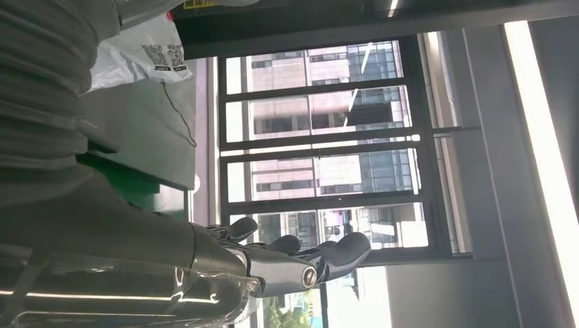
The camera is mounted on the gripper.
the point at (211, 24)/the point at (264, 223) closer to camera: The point at (211, 24).
